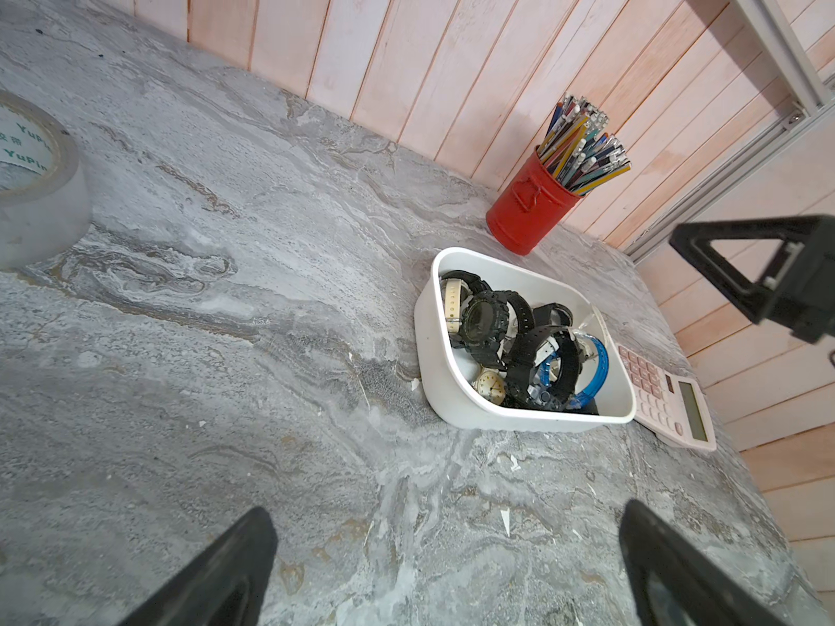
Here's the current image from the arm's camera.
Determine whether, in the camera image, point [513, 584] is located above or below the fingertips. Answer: Below.
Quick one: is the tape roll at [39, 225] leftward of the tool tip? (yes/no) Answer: Yes.
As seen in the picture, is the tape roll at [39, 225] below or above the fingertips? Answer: Above.
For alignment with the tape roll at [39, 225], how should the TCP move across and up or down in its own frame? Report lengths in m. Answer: left 0.234 / up 0.043
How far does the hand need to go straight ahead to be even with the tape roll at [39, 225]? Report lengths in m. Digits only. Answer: 0.141
